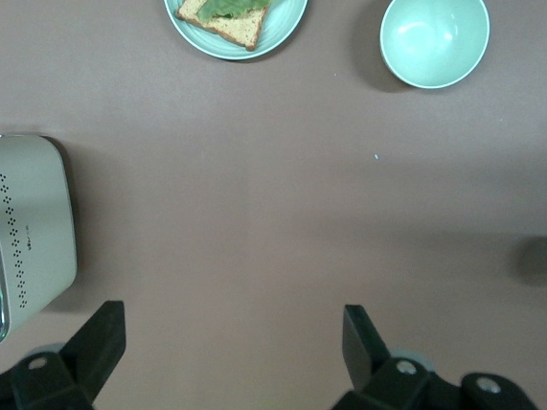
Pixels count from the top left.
The distance separating the toaster from the fingertips is 15.5 inches.
